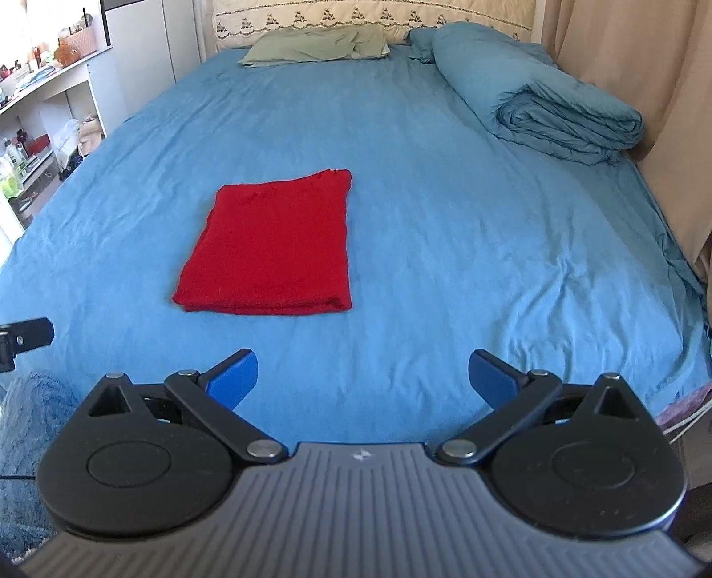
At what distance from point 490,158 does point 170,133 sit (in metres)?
0.88

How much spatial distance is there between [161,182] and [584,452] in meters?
0.79

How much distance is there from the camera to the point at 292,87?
0.99m

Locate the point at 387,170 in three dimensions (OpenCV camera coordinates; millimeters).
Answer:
(52, -235, 642)

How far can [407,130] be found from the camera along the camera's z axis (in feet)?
2.55

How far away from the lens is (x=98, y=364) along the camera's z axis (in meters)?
0.33

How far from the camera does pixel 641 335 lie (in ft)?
1.29

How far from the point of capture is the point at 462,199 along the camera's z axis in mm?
593

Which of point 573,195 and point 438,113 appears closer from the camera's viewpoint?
point 573,195

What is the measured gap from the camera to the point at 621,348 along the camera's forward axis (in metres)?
0.38

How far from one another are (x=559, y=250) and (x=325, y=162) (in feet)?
1.60

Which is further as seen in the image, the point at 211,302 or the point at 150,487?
the point at 211,302

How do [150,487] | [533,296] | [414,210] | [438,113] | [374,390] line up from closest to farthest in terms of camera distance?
[150,487]
[374,390]
[533,296]
[414,210]
[438,113]

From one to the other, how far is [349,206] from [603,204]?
602 millimetres

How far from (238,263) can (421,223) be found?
29.7cm

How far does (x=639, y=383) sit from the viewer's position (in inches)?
13.90

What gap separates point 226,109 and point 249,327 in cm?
82.6

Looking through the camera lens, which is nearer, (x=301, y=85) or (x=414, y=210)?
(x=414, y=210)

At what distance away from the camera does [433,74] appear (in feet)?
3.79

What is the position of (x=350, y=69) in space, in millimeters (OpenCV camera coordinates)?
(-48, -891, 1153)

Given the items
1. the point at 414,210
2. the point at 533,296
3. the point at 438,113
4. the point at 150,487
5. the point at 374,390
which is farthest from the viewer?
the point at 438,113

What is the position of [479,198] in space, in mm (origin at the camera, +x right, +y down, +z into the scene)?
(228, -170, 599)

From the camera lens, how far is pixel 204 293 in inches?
15.46
